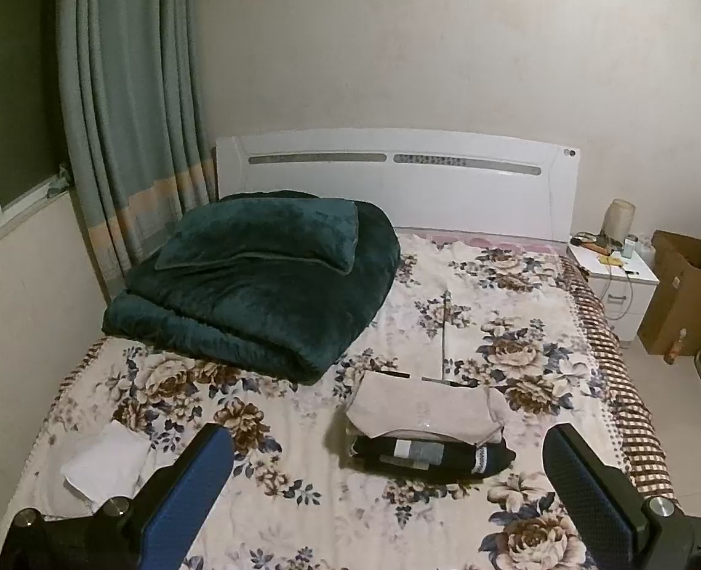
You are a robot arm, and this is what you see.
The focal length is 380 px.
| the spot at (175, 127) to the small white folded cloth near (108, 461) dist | 1521 millimeters |
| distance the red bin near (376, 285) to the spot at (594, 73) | not in this picture |
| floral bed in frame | yes |
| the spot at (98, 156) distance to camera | 1150 millimeters |
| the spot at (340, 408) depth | 914 millimeters |
